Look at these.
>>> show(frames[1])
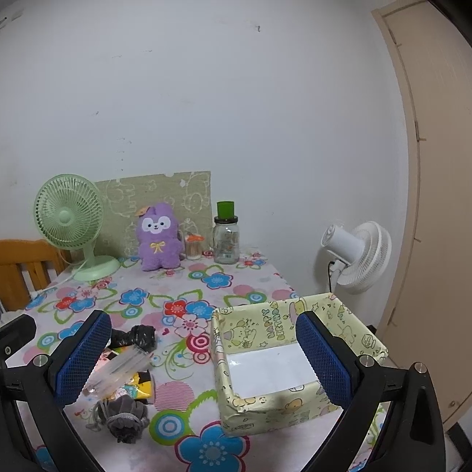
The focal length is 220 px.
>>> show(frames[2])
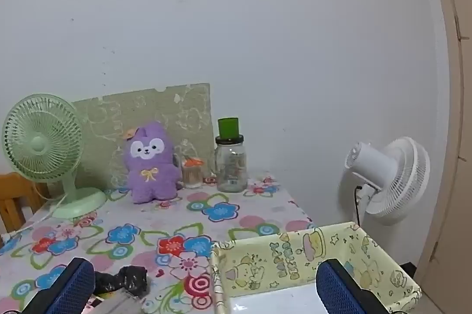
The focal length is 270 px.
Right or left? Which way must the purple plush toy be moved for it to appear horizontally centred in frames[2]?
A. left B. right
B.
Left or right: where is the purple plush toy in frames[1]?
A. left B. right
A.
